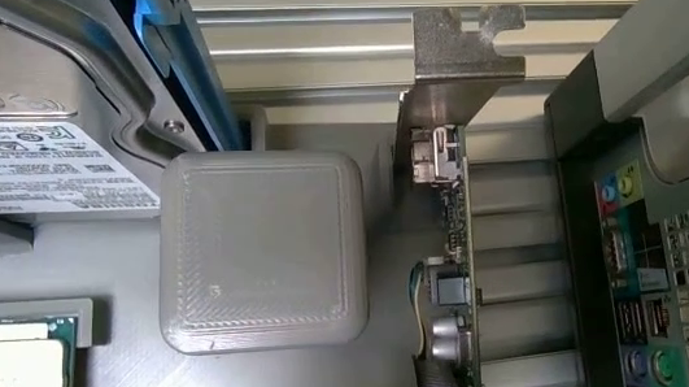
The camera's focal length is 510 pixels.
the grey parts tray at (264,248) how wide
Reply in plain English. In reality, the grey parts tray at (264,248) is 2.8 centimetres wide.
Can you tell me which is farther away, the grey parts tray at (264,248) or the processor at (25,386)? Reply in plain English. From the camera's viewpoint, the farther of the grey parts tray at (264,248) and the processor at (25,386) is the processor.
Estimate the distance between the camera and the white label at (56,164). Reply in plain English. The white label at (56,164) is at a depth of 13.2 centimetres.
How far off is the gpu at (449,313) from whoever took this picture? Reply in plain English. The camera is separated from the gpu at (449,313) by 13.4 centimetres.
